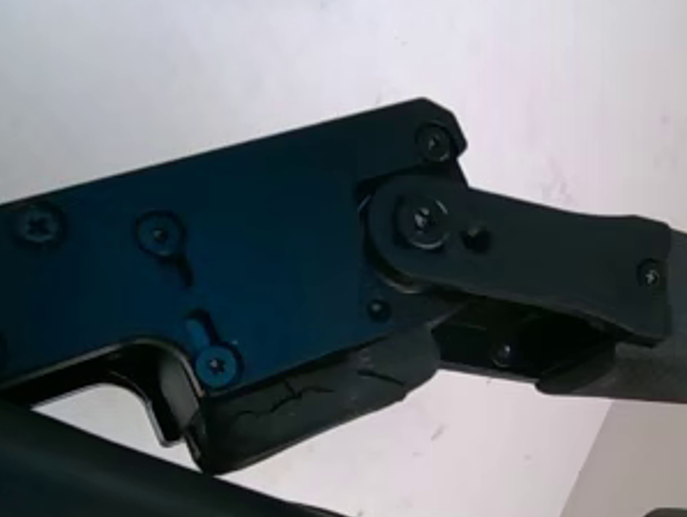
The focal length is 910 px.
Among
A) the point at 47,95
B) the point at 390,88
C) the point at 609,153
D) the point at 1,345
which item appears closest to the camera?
the point at 1,345

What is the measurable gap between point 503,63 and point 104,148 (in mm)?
191

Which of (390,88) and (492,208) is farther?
(390,88)

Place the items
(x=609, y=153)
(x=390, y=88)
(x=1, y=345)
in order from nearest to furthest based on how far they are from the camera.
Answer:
(x=1, y=345)
(x=390, y=88)
(x=609, y=153)

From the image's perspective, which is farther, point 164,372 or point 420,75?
point 420,75

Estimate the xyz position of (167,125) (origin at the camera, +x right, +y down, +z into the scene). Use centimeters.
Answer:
(-4.9, -3.7, 27.6)

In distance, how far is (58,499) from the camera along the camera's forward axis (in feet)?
0.19

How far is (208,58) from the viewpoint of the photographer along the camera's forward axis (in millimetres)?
283

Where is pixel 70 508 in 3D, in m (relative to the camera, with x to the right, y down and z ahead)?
(-0.017, 0.016, 0.059)

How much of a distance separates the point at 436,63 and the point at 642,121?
0.19 meters

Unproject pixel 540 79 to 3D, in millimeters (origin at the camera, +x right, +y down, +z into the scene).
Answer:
(90, -81, 414)

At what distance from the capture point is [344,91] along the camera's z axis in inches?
12.79

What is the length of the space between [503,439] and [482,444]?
1.9 cm

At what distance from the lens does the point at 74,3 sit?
252 mm

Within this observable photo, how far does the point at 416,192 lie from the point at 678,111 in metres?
0.49

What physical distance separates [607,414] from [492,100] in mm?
252

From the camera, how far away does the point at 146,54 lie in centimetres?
26.8

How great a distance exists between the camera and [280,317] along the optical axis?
8.4cm

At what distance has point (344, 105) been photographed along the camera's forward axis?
326 millimetres

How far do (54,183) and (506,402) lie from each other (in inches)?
10.56

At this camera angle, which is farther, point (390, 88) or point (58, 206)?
point (390, 88)

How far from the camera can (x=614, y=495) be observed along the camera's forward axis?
53.8 centimetres

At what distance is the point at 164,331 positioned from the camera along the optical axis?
0.261 feet
